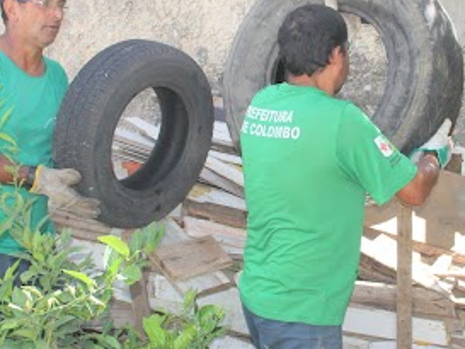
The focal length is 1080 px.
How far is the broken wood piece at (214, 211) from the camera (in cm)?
535.2
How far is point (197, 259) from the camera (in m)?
4.938
